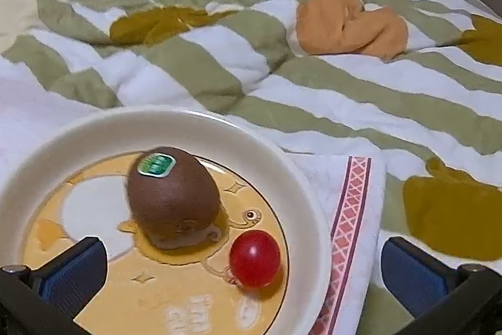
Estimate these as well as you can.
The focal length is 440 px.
The distance from the camera to the kiwi is 237 mm.
The physical width of the kiwi comes out to 50 mm.
The depth at the red tomato seen at <252, 260> is 230 mm.
In the real scene, the red tomato seen at <252, 260> and the kiwi seen at <173, 199> are separated by 54 mm, point to point.
Side to side, the width of the red tomato seen at <252, 260> is about 28 mm.
